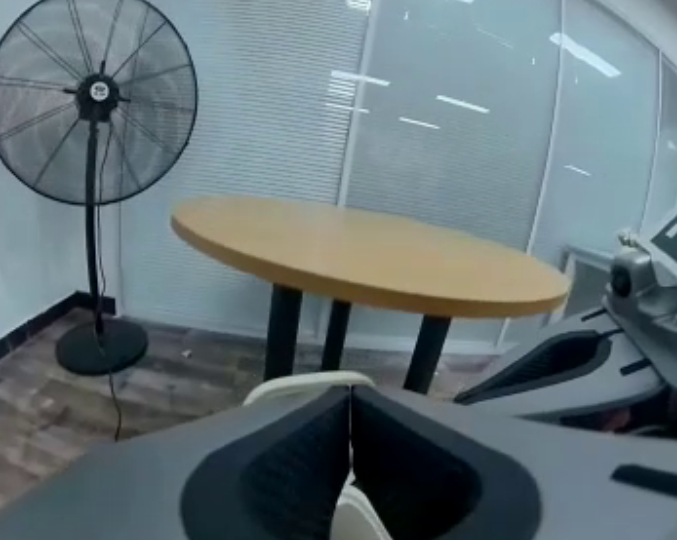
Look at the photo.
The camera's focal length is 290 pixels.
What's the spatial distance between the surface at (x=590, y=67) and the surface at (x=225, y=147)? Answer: approximately 2.31m
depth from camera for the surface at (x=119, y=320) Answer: approximately 1.40m
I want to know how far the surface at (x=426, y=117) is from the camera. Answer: approximately 1.35m
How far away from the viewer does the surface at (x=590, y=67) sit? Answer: approximately 1.29m
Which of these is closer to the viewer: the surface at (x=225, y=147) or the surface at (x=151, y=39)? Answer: the surface at (x=151, y=39)
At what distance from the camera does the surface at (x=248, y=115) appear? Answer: approximately 1.29m
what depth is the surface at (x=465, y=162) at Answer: approximately 1.43m
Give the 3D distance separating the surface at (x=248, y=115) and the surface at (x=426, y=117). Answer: approximately 0.89m
